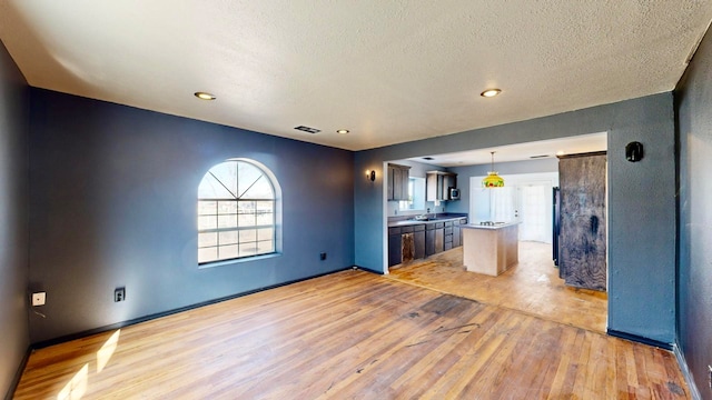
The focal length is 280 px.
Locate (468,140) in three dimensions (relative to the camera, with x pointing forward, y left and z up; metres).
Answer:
(3.95, -1.58, 0.83)

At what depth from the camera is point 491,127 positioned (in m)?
3.73

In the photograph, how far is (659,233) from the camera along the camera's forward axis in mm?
2600

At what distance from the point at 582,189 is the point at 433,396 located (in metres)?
4.03

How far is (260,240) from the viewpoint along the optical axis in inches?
175

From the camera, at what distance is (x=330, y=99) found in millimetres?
2787

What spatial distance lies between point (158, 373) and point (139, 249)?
1.47 meters

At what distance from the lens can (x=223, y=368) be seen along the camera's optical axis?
7.55ft

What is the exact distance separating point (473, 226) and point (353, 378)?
4.15 m

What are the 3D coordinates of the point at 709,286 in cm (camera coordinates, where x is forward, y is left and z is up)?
(165, -206, -50)

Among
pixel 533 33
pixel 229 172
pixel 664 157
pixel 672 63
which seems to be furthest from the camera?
pixel 229 172

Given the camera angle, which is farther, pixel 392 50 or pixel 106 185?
pixel 106 185

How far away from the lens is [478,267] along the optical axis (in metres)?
5.29

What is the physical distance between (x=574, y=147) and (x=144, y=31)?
267 inches

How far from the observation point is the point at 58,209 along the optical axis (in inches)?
106

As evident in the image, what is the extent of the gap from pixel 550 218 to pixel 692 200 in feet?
23.2

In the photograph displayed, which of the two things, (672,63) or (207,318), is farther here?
(207,318)

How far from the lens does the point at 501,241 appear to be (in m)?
5.25

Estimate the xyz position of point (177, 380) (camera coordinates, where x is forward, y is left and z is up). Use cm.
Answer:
(215, 136, -137)

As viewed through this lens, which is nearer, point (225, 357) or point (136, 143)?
point (225, 357)

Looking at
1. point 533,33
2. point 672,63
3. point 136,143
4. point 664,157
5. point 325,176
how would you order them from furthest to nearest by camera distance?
point 325,176 > point 136,143 > point 664,157 > point 672,63 > point 533,33

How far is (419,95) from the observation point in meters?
2.68

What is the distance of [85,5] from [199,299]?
3152 mm
